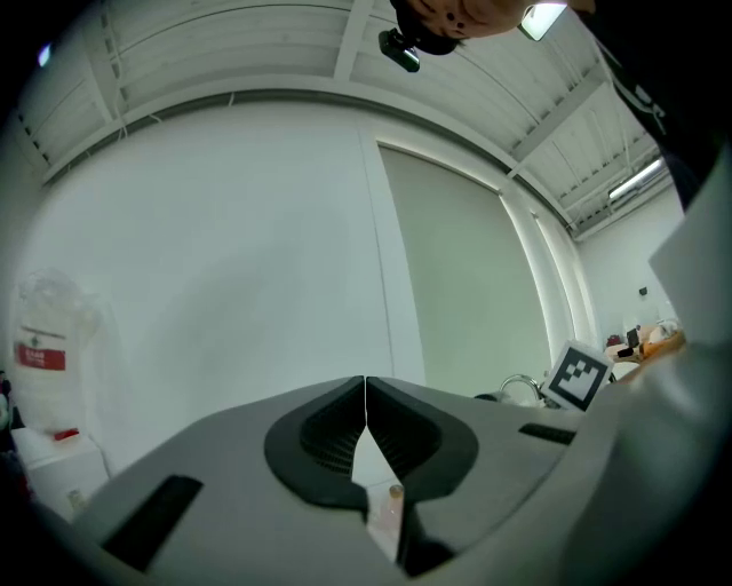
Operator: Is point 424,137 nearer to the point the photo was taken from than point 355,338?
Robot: No
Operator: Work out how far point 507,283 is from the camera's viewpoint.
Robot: Roughly 1009 mm
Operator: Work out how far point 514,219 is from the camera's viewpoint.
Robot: Roughly 1431 mm
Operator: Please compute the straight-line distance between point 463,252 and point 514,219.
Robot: Roughly 1247 mm
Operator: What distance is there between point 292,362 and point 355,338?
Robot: Roughly 157 mm
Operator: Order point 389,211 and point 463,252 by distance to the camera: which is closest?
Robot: Point 389,211
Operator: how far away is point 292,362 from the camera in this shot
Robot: Roughly 354 mm
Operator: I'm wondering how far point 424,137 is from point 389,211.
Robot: Roughly 1052 mm
